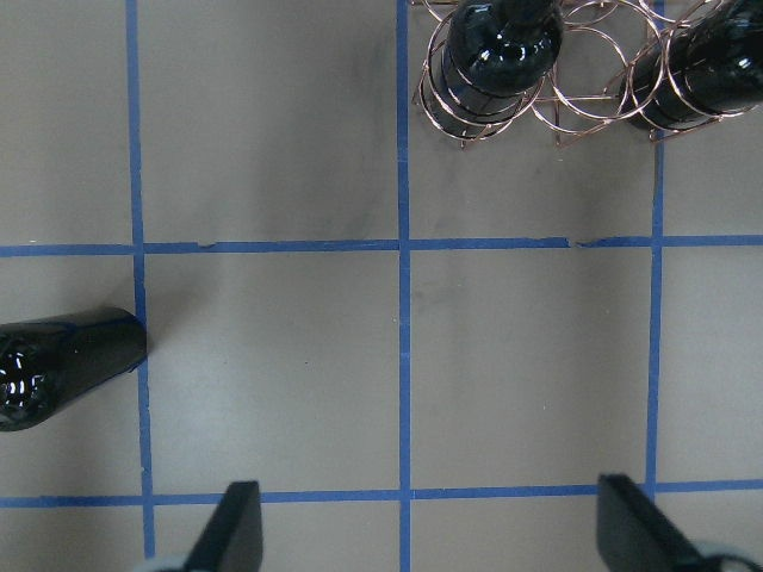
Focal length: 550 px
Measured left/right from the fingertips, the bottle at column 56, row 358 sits 23.4 centimetres left.
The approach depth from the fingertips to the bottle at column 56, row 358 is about 21.2 centimetres.
